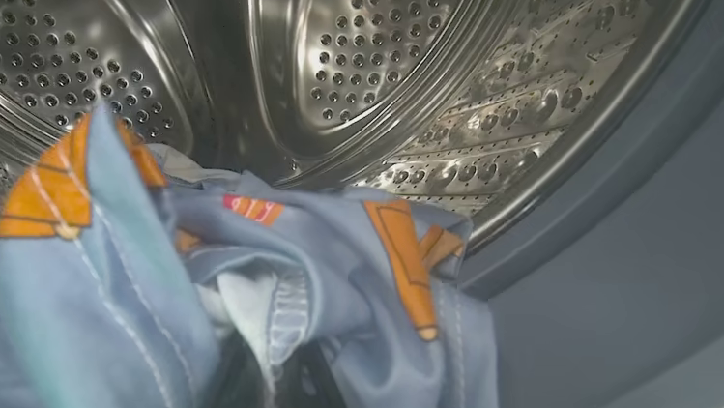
Pixel 280,168 appears at a camera distance of 439 mm.
Weighing pixel 582,291 against pixel 393,52 for camera distance, the nearer is pixel 582,291.
Comparing pixel 699,365 and pixel 594,209, the smaller distance from the camera belongs to pixel 699,365.
The distance from the camera to pixel 606,152 is 162 mm.
The segment joining pixel 280,168 and pixel 606,152 has a length of 316 mm.
The estimated depth of pixel 666,175 from the camera is 140 mm.
